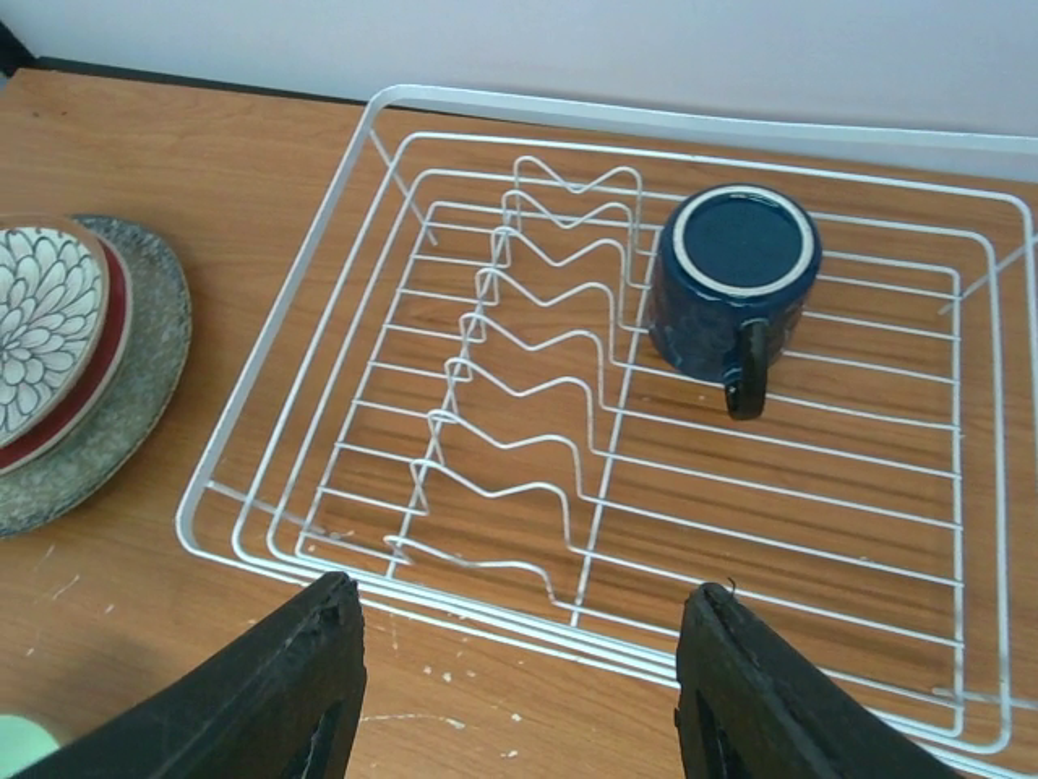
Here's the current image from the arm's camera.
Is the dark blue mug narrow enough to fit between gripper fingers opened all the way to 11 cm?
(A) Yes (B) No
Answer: A
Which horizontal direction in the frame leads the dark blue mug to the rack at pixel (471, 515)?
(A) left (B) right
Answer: A
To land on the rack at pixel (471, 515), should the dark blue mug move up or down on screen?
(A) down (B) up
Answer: A
